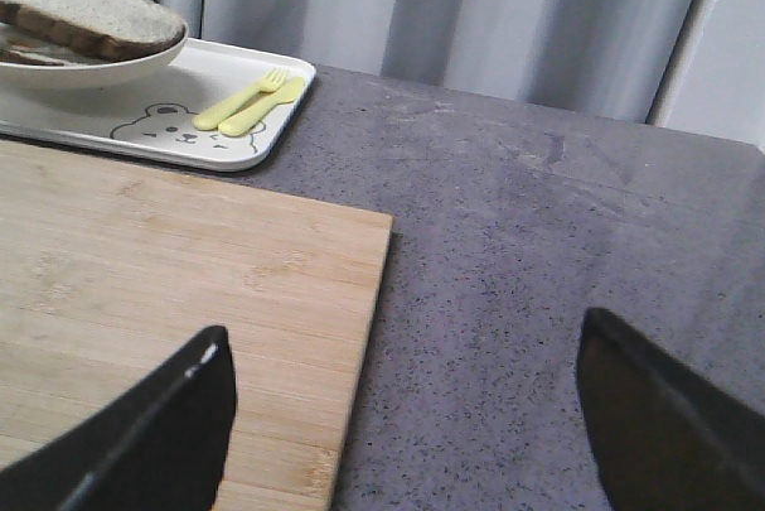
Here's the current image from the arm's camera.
Operator: How far is the wooden cutting board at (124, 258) from the end of the gripper fingers?
[A] 0.94 metres
[B] 0.29 metres
[C] 1.71 metres
[D] 0.52 metres
Robot: [B]
